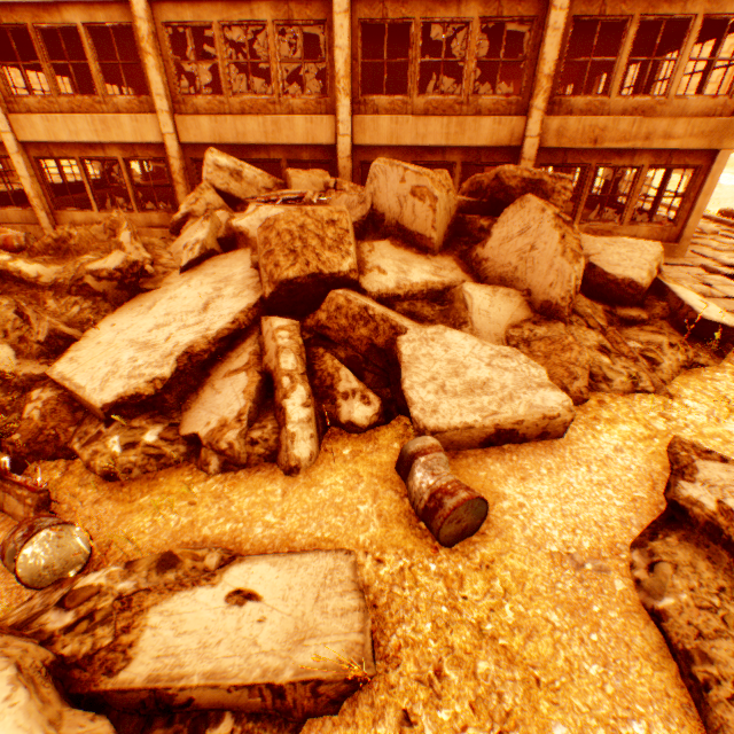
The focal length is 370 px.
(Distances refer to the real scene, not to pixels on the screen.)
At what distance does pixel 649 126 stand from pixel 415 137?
5944mm

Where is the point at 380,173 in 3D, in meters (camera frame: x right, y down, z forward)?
(0.24, -3.45, 6.55)

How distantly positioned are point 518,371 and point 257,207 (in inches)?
251

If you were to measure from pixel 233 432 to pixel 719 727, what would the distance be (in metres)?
4.35

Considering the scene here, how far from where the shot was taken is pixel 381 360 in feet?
17.2

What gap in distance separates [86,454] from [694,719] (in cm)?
593

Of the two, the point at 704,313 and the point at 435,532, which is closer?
the point at 435,532

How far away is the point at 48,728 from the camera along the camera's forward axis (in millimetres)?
1709

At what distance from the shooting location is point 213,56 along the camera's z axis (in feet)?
51.1

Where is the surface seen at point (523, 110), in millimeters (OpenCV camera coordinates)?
(4076, -6673, 9555)

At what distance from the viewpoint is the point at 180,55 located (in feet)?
51.4

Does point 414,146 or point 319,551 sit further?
point 414,146

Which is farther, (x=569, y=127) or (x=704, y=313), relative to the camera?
(x=569, y=127)

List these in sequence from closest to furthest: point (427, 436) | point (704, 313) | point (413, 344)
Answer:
point (427, 436) → point (413, 344) → point (704, 313)

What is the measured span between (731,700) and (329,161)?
39.4ft

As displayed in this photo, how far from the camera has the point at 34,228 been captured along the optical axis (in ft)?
40.4

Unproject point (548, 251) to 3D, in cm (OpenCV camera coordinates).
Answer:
(293, -185, 591)

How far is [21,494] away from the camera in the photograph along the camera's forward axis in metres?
4.17

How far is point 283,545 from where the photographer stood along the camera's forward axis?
3270 millimetres

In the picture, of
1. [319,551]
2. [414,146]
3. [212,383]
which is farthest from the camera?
[414,146]

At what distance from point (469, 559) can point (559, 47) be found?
11.4 m

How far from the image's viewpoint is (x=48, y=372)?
5508 millimetres

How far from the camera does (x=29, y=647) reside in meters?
2.06
